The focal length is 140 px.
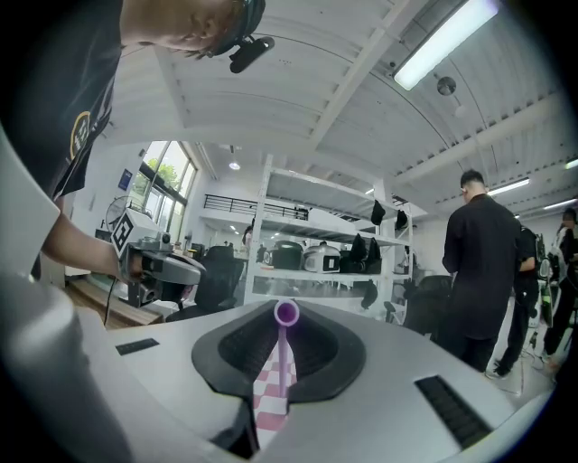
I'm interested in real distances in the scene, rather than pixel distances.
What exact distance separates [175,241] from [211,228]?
99.37 inches

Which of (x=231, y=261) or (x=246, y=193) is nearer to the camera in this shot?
(x=231, y=261)

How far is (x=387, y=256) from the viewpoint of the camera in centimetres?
181.9

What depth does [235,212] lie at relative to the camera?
6.682 m

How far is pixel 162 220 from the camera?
380.5 centimetres

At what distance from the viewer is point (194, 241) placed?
582.3 centimetres

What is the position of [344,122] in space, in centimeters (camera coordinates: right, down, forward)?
(74.6, -145.0, 146.6)

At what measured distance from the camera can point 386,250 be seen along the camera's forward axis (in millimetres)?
1848

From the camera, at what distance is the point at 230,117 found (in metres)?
1.499

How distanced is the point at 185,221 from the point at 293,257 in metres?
6.041

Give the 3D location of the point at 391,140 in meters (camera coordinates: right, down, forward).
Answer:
(1.537, -1.351, 1.530)

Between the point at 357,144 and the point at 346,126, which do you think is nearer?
the point at 346,126

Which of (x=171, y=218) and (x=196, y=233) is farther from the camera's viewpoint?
(x=196, y=233)

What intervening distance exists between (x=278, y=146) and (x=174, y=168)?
16.023 ft

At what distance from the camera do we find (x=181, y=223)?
16.622 ft

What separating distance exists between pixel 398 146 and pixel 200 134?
2987 millimetres

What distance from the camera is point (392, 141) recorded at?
5.052ft
